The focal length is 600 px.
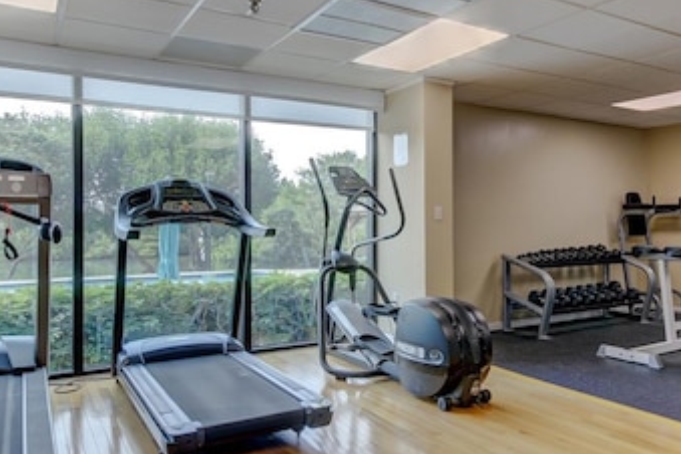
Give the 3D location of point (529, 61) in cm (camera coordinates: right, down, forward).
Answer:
(167, -146, 510)

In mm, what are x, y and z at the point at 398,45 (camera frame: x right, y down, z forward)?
(500, -1520, 4988)

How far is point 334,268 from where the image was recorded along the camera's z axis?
507 cm

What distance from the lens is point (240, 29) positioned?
15.0 ft

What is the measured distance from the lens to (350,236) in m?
6.62

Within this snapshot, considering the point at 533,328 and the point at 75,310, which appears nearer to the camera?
the point at 75,310

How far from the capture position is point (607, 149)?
26.5 ft

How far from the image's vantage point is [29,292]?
17.5ft

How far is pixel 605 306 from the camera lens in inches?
278

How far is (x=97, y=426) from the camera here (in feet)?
13.1

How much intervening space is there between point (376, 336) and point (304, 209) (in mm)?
1868

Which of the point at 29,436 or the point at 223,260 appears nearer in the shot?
the point at 29,436

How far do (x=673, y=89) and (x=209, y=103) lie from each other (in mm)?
4724

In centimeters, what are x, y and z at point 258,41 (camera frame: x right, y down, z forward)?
(-62, -147, 486)

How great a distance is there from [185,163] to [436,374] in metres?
3.15

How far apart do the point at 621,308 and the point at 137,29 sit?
263 inches

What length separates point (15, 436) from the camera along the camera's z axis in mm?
3230

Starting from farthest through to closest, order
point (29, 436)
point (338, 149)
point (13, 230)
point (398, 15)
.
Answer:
1. point (338, 149)
2. point (13, 230)
3. point (398, 15)
4. point (29, 436)

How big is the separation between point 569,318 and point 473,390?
12.3 feet

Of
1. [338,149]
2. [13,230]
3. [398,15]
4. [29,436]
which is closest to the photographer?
[29,436]

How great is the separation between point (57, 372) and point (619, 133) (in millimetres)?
7368

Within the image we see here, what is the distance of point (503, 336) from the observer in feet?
21.3

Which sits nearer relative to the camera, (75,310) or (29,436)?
(29,436)
